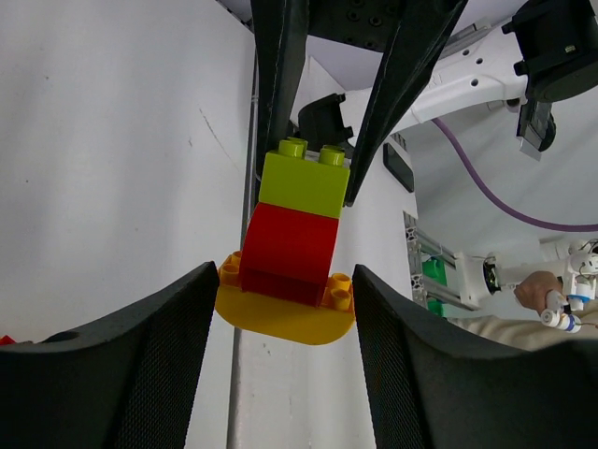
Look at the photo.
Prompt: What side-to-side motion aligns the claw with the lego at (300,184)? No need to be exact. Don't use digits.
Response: Right seven millimetres

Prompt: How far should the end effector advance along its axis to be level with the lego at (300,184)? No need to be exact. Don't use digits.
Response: Thirteen millimetres

